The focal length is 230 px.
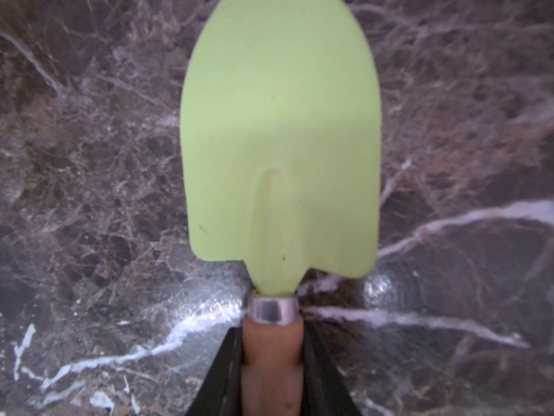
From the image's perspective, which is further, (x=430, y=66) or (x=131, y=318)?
(x=131, y=318)

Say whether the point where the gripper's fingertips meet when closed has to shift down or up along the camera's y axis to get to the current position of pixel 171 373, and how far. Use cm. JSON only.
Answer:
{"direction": "down", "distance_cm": 2.4}

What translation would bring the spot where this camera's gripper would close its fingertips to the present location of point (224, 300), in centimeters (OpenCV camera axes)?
(-1.9, -1.3, 0.6)

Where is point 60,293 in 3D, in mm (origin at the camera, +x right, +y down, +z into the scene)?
(-108, 40, 110)

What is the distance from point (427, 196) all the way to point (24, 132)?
0.561 ft

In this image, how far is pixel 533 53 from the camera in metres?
0.077

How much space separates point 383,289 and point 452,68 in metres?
0.075

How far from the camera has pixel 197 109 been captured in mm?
83

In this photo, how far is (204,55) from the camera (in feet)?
0.270

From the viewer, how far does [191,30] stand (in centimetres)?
8.6

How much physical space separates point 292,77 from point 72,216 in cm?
11.2

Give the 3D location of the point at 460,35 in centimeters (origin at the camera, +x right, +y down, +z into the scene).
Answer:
(5.9, -5.2, 7.8)

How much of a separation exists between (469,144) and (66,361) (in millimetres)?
203

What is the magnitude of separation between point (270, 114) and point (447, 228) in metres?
0.073

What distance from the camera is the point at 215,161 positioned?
3.31 inches

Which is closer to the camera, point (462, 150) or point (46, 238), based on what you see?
point (462, 150)

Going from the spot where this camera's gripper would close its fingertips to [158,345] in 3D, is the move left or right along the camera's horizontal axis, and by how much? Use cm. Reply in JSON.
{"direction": "left", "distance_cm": 5.2}

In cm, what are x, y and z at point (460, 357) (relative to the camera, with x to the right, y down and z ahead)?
(7.0, 5.4, 9.3)

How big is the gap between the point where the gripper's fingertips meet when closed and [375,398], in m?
0.051

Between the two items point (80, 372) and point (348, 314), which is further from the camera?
point (80, 372)

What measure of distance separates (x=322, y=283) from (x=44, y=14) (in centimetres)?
15.3

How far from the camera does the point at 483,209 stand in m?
0.085

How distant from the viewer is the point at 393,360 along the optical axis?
96 millimetres

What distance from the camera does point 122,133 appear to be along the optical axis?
0.310 ft

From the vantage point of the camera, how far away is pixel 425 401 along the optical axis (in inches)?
3.85
